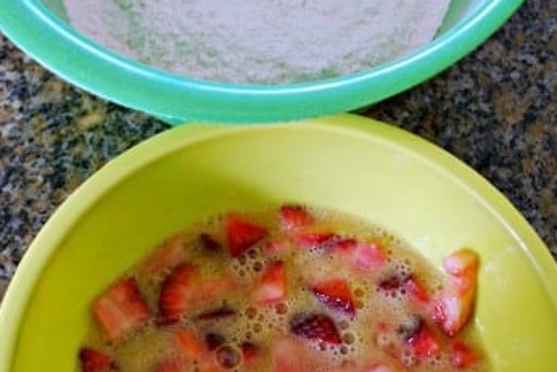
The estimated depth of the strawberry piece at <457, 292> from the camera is 23.5 inches.
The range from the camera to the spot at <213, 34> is 24.5 inches.
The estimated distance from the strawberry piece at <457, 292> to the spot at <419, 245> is 1.0 inches.
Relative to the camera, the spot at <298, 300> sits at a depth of 23.9 inches.
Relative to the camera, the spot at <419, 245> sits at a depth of 24.0 inches.
